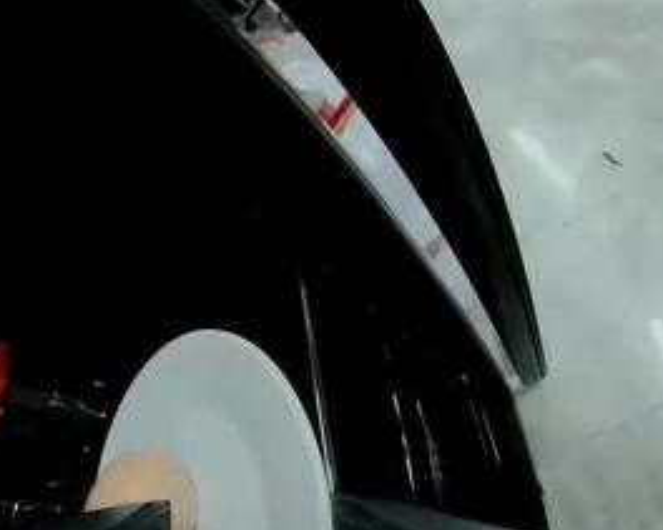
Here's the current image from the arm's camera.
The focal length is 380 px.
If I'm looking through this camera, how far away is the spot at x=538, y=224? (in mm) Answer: 833 mm
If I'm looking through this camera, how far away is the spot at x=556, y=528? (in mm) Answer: 528 mm
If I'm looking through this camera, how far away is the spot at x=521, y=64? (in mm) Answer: 1093 mm
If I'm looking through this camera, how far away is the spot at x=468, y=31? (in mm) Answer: 1290 mm
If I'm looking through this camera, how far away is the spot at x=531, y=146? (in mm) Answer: 939 mm
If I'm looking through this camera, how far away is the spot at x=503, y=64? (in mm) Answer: 1129 mm
